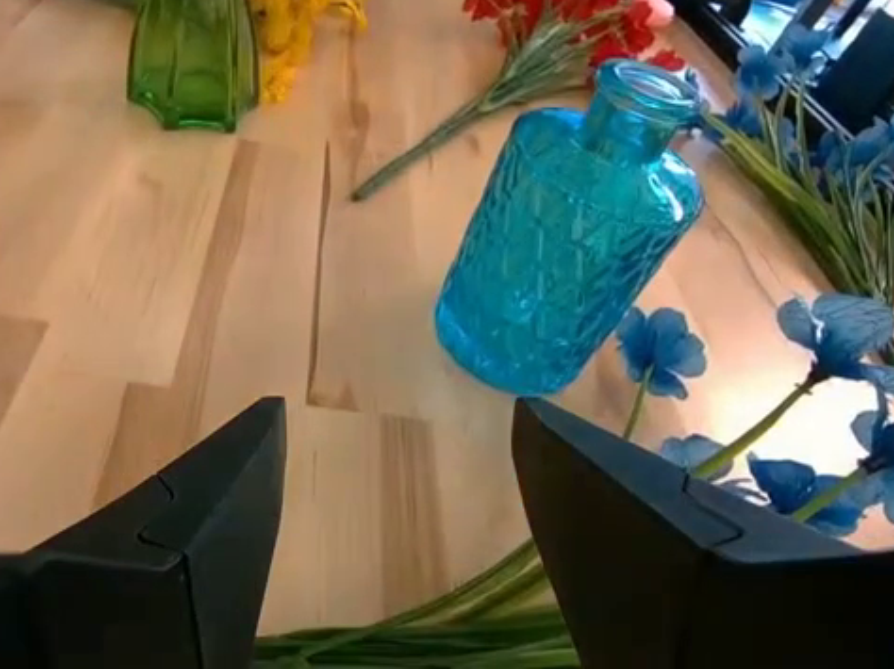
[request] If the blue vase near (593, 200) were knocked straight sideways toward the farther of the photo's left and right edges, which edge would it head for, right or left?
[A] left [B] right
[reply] [A]
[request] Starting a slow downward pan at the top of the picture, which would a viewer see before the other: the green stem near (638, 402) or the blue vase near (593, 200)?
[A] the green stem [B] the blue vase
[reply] [B]
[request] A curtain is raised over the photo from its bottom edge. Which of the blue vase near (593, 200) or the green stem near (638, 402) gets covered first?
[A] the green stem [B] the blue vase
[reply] [A]
